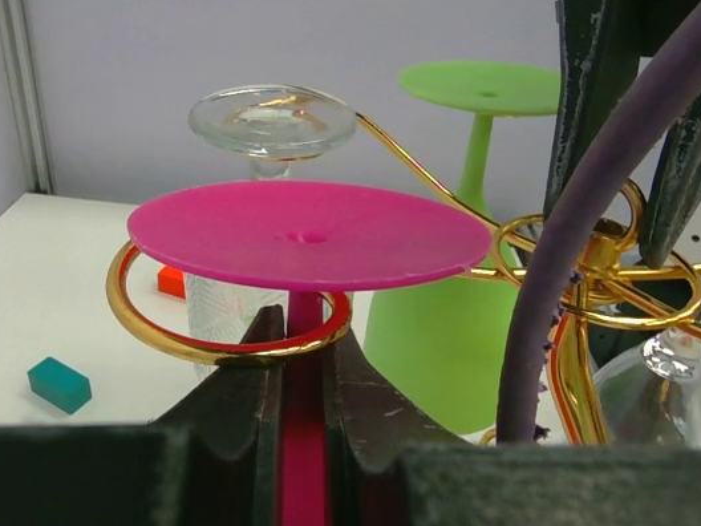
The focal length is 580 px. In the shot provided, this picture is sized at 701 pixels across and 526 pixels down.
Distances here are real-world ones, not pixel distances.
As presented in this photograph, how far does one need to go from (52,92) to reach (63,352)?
16.65 inches

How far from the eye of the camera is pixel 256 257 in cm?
10.5

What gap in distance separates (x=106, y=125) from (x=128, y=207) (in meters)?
0.127

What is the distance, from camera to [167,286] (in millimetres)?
635

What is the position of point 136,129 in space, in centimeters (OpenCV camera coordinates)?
(-31.1, -19.3, 80.1)

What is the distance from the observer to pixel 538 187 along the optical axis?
863mm

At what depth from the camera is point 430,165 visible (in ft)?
2.760

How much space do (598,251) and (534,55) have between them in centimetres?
67.5

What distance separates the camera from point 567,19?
0.498 feet

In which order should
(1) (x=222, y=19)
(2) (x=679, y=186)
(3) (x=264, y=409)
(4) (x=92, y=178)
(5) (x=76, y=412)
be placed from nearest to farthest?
(3) (x=264, y=409)
(2) (x=679, y=186)
(5) (x=76, y=412)
(1) (x=222, y=19)
(4) (x=92, y=178)

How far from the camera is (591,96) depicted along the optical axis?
15.4 cm

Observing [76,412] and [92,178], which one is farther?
[92,178]

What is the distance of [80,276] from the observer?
642 millimetres

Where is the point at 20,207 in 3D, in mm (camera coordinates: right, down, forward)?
(-453, -76, 747)

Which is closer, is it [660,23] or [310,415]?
[310,415]

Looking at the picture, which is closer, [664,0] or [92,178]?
[664,0]

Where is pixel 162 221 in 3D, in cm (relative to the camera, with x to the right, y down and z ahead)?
(-4.0, -0.9, 11.8)

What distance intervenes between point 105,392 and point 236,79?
45.6 cm

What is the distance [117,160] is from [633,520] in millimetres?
889

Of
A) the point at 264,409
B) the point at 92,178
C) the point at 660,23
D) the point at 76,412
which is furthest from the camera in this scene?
the point at 92,178

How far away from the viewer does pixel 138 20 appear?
72.0 cm

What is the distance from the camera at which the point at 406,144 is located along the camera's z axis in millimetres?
823

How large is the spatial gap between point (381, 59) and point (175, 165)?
0.333 meters
